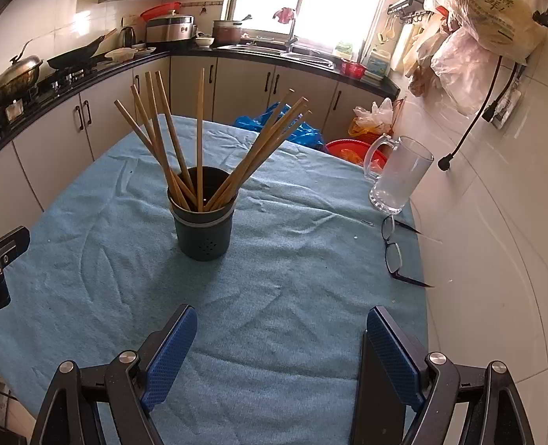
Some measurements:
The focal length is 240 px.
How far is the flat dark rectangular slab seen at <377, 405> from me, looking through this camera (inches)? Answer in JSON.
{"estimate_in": 8.1}
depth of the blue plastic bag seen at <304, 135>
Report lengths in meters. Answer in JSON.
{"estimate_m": 0.720}
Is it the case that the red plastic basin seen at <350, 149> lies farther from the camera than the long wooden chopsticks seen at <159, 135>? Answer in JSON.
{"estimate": true}
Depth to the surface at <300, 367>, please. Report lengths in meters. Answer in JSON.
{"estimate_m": 0.241}
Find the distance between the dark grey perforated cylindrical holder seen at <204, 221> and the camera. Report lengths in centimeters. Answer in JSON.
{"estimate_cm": 25.2}
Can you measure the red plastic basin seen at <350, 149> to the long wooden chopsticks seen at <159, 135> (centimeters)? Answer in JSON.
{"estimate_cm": 83.4}
